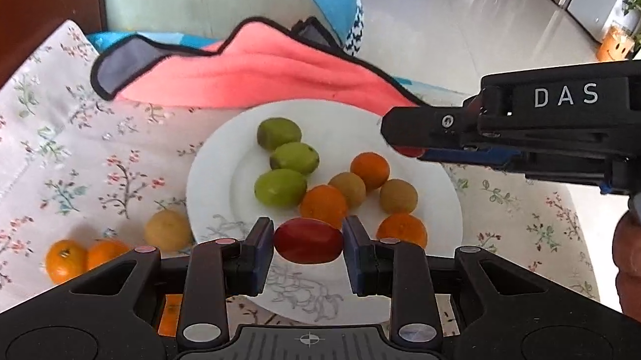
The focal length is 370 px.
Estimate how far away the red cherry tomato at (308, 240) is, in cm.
13.7
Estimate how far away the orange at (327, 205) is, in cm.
24.1
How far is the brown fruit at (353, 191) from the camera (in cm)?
25.3
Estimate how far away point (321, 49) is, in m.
0.354
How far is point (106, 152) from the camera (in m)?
0.265
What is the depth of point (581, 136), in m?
0.087
